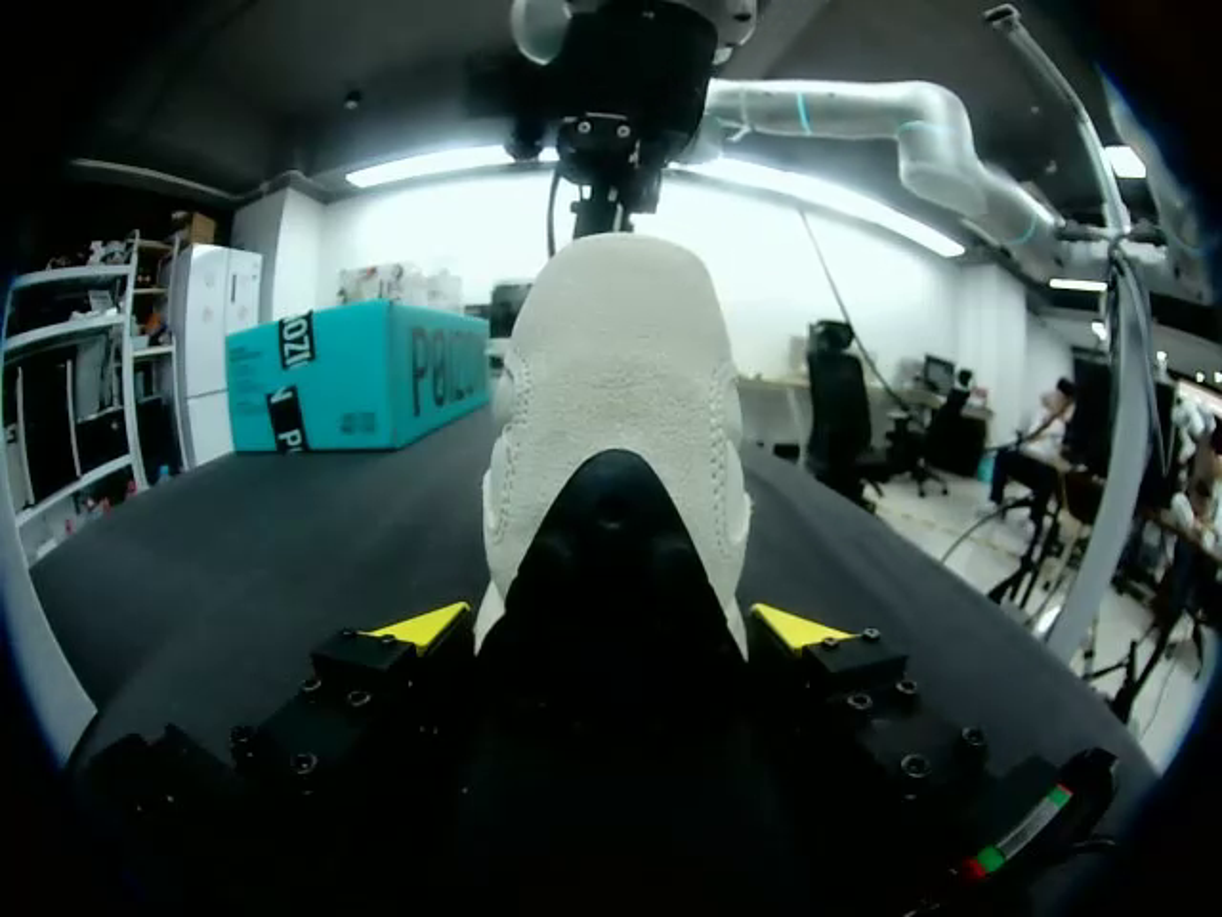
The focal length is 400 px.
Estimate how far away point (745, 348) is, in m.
3.142
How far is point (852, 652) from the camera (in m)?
0.066
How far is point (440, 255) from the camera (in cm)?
280.3
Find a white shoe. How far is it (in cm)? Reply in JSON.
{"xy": [617, 362], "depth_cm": 7.6}
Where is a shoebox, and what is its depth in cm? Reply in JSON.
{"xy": [375, 373], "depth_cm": 35.0}
